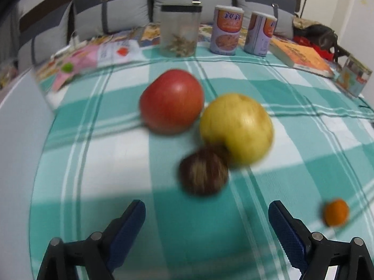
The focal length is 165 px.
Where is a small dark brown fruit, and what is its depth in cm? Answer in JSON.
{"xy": [203, 173], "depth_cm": 12.8}
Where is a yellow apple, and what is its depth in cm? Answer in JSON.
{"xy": [237, 128], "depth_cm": 11.8}
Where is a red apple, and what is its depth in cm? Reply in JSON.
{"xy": [171, 101], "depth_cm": 13.6}
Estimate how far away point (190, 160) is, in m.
0.135
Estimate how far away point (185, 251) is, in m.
0.113
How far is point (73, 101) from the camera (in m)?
0.202
